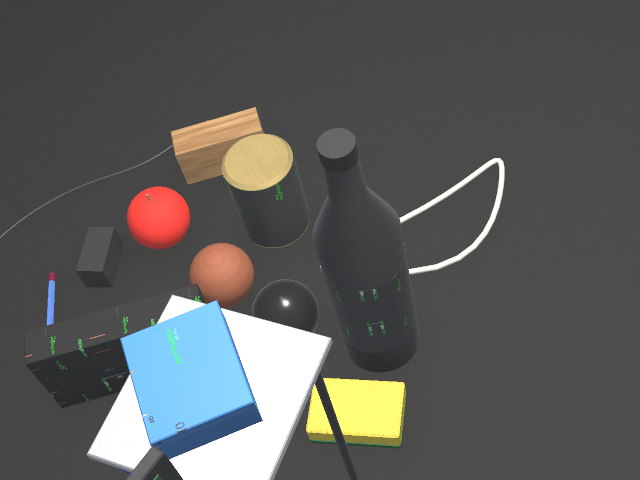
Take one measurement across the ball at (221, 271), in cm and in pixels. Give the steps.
Real size ≈ 6.5 cm
Edges: (202, 249), (243, 298)
Size in pixels = sqrt((243 - 202)^2 + (298 - 249)^2) = 64 px
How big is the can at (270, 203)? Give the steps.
Real size ≈ 12.5 cm
Edges: (248, 136), (285, 245)
Size in pixels = sqrt((285 - 248)^2 + (245 - 136)^2) = 115 px
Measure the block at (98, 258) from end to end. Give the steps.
Real size ≈ 6.7 cm
Edges: (91, 286), (107, 227)
Size in pixels = sqrt((107 - 91)^2 + (286 - 227)^2) = 61 px
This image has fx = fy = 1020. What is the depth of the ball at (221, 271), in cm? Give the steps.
Distance = focal length * real size / size in pixels = 1020 * 6.5 / 64 = 103.6 cm
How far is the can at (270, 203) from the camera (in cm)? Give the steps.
Distance = focal length * real size / size in pixels = 1020 * 12.5 / 115 = 110.9 cm
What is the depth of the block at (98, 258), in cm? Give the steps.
Distance = focal length * real size / size in pixels = 1020 * 6.7 / 61 = 112.0 cm
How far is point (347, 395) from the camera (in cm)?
95.3
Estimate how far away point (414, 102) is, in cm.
118.5
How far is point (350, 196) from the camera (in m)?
0.80
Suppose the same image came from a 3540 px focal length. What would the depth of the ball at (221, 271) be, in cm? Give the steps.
Distance = focal length * real size / size in pixels = 3540 * 6.5 / 64 = 359.5 cm
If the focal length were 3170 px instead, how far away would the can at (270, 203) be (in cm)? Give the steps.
Distance = focal length * real size / size in pixels = 3170 * 12.5 / 115 = 344.6 cm
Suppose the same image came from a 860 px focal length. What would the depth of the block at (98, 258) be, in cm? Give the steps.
Distance = focal length * real size / size in pixels = 860 * 6.7 / 61 = 94.5 cm
